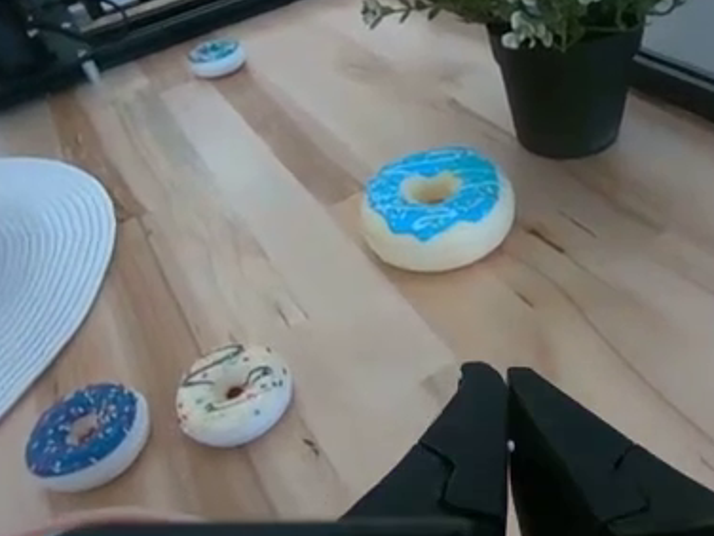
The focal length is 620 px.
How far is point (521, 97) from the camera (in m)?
0.35
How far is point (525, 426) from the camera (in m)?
0.09
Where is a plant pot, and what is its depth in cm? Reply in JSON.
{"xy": [566, 86], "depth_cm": 33.3}
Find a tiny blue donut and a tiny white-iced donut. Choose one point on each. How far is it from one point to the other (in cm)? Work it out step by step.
Tiny blue donut: at (93, 428), depth ≈ 25.5 cm
Tiny white-iced donut: at (234, 394), depth ≈ 26.2 cm
Offset in the image plane ≈ 5.8 cm
Depth offset = 26.2 − 25.5 = 0.7 cm
Distance = √(offset in the image plane² + depth offset²) = √(5.8² + 0.7²) = 5.8 cm
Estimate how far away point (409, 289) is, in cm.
31.0
